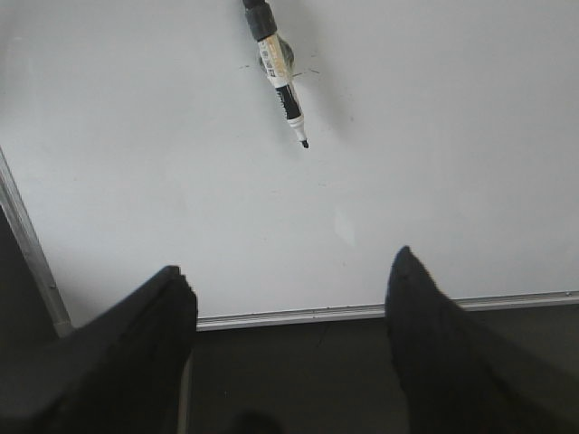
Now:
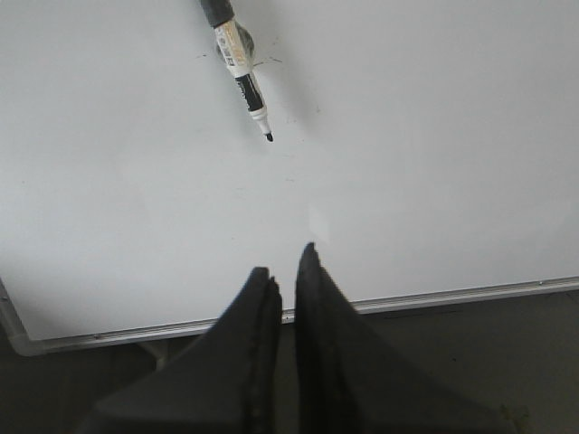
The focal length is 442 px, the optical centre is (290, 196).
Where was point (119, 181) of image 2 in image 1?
[163, 181]
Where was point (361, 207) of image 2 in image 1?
[390, 213]
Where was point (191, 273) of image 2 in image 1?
[225, 270]
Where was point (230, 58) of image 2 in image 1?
[271, 69]
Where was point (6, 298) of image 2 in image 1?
[54, 287]
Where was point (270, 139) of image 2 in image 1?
[306, 146]
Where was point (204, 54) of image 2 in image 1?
[247, 65]
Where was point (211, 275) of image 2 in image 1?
[243, 272]
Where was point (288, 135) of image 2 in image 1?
[322, 141]
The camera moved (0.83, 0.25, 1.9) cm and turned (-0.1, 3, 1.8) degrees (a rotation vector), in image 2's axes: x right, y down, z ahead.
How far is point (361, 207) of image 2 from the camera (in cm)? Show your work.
Match in image 1: (390, 213)
Lens distortion: small
Corrected for the turn = (390, 213) rotated by (0.1, -3, -1.8) degrees = (366, 209)
Disparity in x = 366 - 361 = 5 px, too small to triangulate
Depth: about 43.3 cm
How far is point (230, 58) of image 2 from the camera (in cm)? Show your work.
Match in image 1: (271, 69)
Lens distortion: small
Corrected for the turn = (271, 69) rotated by (0.1, -3, -1.8) degrees = (244, 69)
Disparity in x = 244 - 230 = 14 px
Pixels from centre = 244 - 290 = -46 px
Depth = (focal length * move right - pixels from centre * move ahead) / disparity = (442 * 0.83 - (-46) * 1.9) / 14 = (366.86 - (-87.4)) / 14 = 454.26 / 14 = 32.4 cm
